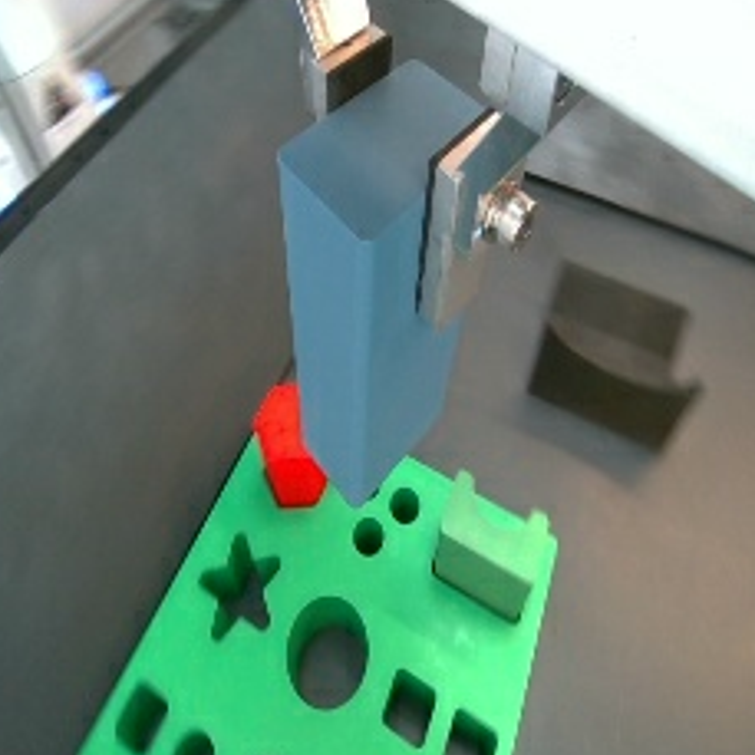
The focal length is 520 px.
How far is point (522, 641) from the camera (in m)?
0.327
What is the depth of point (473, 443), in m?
0.453
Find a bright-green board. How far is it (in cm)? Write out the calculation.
Location: (202, 687)
Opposite edges: (162, 604), (536, 644)
Apparent size = sqrt((536 - 162)^2 + (644 - 604)^2) = 376 px
Actual size ≈ 24.6 cm
Depth = focal length * actual size / apparent size = 520 * 24.6 / 376 = 34.0 cm
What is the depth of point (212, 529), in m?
0.370
